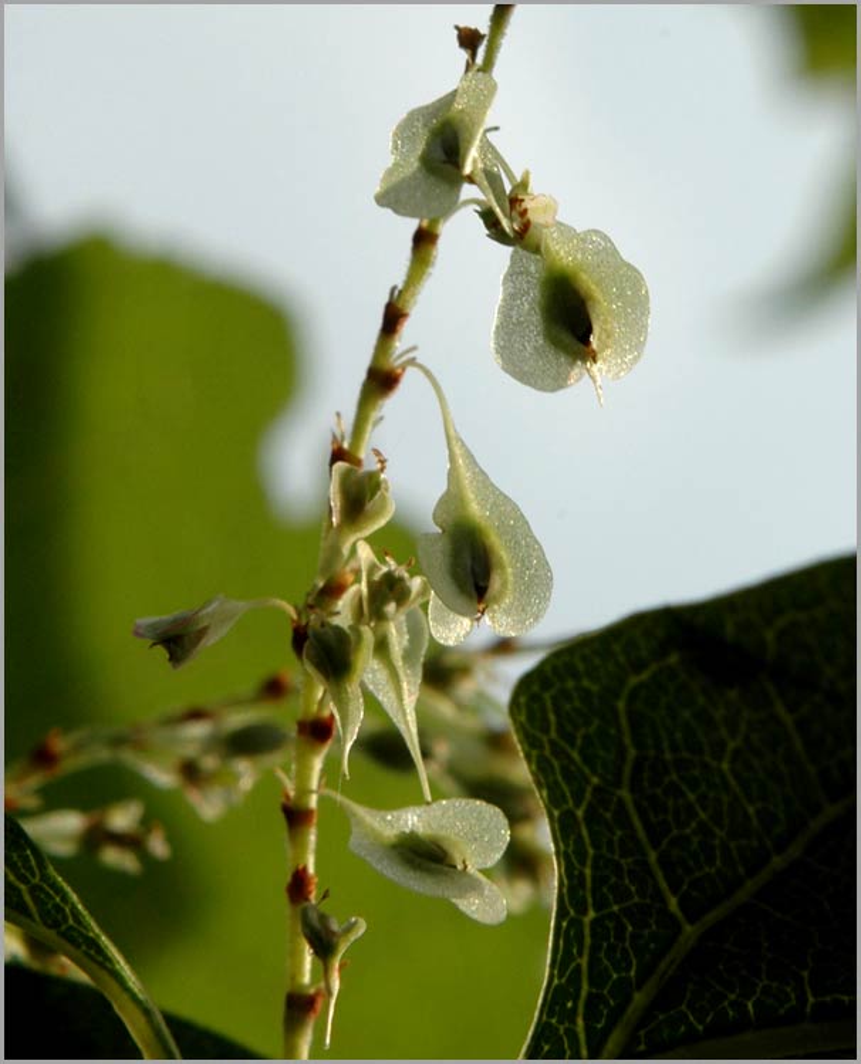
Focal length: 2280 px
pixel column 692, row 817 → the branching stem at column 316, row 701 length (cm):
2
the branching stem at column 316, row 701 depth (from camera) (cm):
8
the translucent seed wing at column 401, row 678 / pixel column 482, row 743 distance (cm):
3
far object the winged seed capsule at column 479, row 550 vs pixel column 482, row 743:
pixel column 482, row 743
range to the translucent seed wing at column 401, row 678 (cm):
8
